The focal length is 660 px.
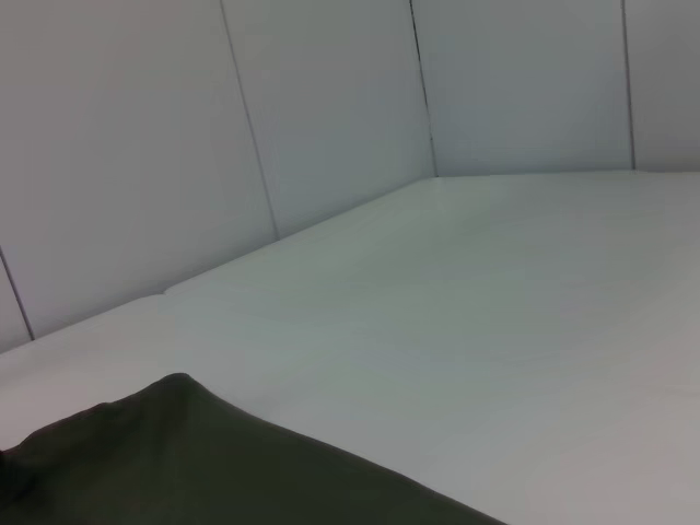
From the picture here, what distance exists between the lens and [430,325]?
0.596 metres

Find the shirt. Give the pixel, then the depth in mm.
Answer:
(165,461), 457 mm

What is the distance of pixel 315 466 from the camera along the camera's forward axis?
1.353 feet

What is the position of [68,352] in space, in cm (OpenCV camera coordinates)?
(-31.3, 9.5, 72.7)

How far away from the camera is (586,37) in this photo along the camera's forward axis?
95.4 cm

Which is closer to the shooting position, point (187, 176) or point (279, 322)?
point (279, 322)

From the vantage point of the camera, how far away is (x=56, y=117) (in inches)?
31.76

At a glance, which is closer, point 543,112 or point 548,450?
point 548,450

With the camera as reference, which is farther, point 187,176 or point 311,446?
point 187,176

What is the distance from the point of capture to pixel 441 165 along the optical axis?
1243 millimetres

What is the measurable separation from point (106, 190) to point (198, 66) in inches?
8.51

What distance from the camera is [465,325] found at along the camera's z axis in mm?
581

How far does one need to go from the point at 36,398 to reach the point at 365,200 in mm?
667

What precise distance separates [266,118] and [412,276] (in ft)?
1.325

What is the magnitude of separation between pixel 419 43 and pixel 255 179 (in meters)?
0.412

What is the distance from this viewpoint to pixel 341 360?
0.561 metres

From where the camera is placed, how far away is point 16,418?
1.922 ft

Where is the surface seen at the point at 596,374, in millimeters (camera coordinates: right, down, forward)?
(165, 75, 458)
